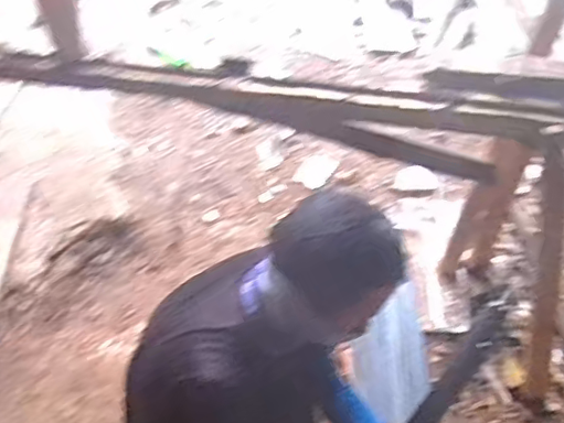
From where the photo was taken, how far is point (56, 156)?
7.167 feet

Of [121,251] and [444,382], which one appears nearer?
[444,382]

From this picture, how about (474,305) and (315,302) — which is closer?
(315,302)

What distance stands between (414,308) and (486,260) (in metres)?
0.26

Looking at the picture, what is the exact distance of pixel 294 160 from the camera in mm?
2398

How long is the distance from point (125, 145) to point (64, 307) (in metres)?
0.71

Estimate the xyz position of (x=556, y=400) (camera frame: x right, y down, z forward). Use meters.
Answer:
(0.766, 0.526, 1.678)

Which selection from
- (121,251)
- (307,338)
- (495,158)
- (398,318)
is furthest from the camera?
(121,251)

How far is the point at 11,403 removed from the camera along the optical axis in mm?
1568

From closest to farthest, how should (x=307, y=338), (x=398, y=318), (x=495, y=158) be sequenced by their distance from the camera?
1. (x=307, y=338)
2. (x=495, y=158)
3. (x=398, y=318)

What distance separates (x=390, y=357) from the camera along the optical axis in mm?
1744

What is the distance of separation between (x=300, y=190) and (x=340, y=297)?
1251mm

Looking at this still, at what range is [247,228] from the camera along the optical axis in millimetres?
2110

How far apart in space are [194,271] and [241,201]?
0.35m

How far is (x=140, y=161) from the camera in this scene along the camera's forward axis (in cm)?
227.4

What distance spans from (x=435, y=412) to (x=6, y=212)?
137.9 cm

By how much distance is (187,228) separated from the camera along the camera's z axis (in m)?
2.09

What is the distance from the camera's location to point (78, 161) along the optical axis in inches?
86.58

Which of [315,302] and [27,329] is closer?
[315,302]

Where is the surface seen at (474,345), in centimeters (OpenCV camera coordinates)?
(56.3, 39.2, 179.6)

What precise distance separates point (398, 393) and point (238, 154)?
3.597 ft

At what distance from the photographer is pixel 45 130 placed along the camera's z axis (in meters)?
2.25

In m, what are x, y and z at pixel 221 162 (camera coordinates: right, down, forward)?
(-0.215, -0.171, 2.327)
